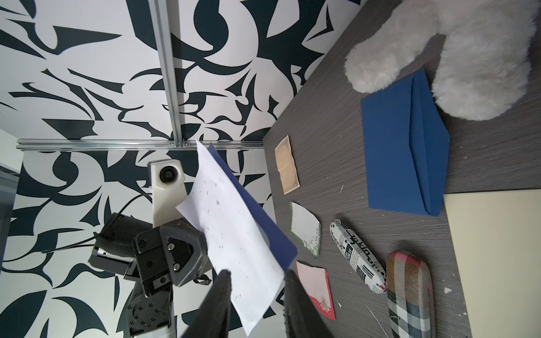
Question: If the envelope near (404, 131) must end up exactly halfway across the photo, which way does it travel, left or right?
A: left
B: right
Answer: A: left

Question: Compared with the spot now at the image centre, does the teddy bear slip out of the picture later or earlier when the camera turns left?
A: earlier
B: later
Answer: A: earlier

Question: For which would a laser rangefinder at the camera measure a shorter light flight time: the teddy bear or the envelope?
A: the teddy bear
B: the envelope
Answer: A: the teddy bear

